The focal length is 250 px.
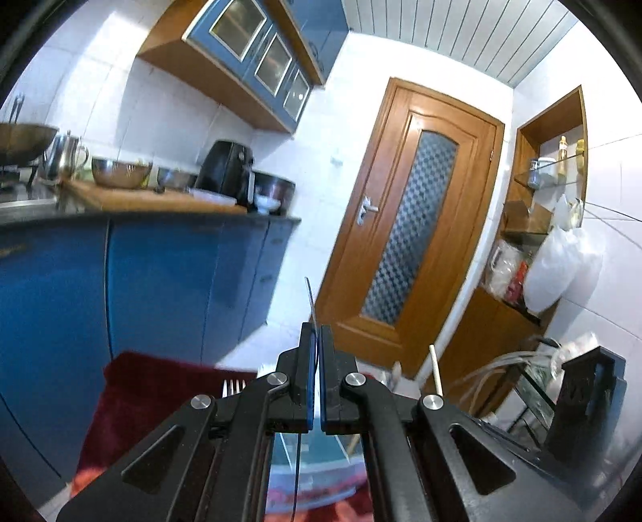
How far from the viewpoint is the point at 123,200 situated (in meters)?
0.39

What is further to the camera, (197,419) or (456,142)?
(456,142)

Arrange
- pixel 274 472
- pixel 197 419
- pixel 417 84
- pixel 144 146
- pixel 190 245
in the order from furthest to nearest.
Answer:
pixel 417 84
pixel 144 146
pixel 190 245
pixel 274 472
pixel 197 419

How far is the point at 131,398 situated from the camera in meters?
0.26

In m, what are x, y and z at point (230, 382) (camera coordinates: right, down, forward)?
(-0.164, 0.210, 0.397)

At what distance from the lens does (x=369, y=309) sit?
1.60 meters

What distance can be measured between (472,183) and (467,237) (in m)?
0.36

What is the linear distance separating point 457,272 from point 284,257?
115.2 cm

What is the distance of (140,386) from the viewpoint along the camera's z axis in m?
0.29

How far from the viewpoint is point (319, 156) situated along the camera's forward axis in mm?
1493

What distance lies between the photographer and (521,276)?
91.3cm

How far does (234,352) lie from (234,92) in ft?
4.57

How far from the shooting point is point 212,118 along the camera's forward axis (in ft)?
3.58

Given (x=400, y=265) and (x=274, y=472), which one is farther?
(x=400, y=265)

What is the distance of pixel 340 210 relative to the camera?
1526 millimetres

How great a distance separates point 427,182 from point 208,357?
5.187 ft

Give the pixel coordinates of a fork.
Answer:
(311, 299)

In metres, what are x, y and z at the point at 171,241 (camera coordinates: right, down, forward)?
(-0.409, -0.071, 0.591)
